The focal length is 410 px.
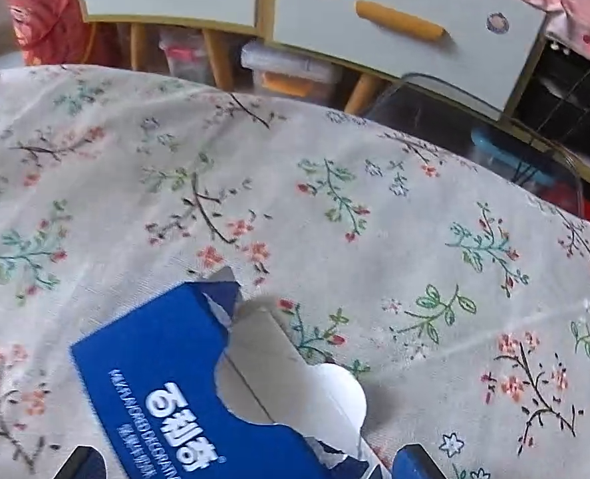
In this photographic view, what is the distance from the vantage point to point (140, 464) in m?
0.09

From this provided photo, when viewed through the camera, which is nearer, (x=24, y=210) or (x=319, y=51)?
(x=24, y=210)

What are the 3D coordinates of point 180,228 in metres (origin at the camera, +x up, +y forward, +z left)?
(0.006, 0.172, 0.049)

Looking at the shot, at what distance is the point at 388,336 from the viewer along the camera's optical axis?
0.15 metres

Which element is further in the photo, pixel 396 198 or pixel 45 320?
pixel 396 198

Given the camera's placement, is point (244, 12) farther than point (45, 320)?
Yes

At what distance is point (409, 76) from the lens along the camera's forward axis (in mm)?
414

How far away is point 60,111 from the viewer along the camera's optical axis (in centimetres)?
22.2

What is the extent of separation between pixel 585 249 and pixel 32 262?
296 mm

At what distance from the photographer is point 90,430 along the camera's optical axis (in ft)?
0.37

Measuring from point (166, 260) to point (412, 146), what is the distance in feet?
0.51

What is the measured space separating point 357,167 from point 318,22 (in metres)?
0.45

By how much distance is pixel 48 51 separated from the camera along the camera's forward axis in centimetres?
75.1

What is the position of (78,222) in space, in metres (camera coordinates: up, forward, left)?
(0.012, 0.169, 0.097)

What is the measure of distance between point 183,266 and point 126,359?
2.14 inches

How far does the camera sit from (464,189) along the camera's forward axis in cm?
21.5

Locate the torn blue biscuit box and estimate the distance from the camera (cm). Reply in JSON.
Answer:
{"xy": [227, 439], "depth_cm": 10.0}

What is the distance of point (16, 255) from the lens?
0.15 meters
